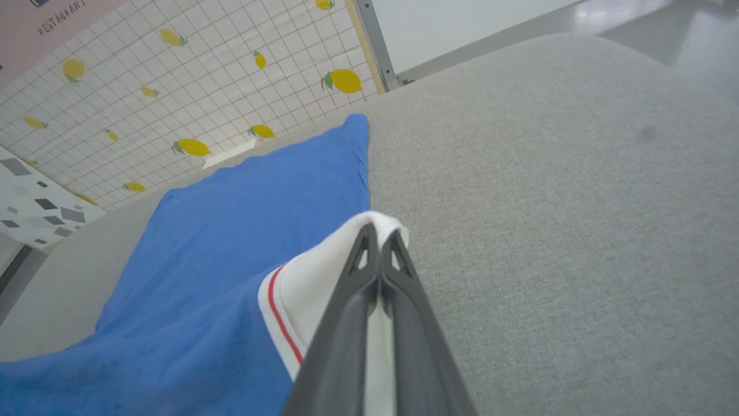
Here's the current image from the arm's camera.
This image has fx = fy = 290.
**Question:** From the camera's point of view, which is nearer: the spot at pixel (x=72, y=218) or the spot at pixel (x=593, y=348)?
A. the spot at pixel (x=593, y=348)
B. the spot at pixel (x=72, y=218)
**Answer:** A. the spot at pixel (x=593, y=348)

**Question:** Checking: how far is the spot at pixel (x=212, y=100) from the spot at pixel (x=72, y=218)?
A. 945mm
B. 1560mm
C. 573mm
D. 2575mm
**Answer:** A. 945mm

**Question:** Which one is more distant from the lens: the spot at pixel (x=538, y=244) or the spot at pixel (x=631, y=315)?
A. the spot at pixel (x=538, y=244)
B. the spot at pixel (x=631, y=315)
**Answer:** A. the spot at pixel (x=538, y=244)

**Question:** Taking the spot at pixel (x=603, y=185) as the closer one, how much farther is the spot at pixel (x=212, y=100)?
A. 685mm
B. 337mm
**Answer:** A. 685mm

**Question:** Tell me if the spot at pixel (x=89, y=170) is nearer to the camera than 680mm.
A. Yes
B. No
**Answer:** B. No

